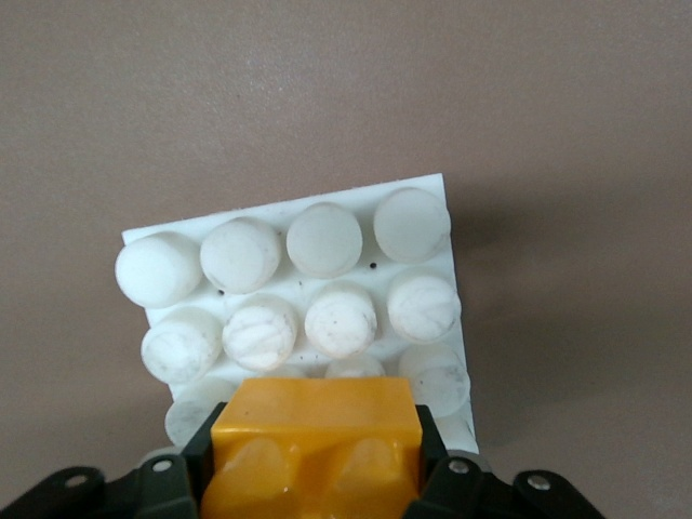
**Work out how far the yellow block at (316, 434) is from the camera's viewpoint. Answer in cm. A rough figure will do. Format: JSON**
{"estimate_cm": 11}

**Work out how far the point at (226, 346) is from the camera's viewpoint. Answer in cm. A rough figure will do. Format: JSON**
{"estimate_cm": 15}

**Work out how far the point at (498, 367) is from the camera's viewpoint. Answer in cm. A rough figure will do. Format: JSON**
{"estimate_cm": 18}

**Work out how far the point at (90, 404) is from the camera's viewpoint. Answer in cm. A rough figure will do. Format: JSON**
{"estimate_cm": 19}

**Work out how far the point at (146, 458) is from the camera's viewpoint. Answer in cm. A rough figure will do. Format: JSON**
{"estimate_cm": 12}

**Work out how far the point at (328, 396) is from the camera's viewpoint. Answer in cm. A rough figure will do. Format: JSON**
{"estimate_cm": 13}

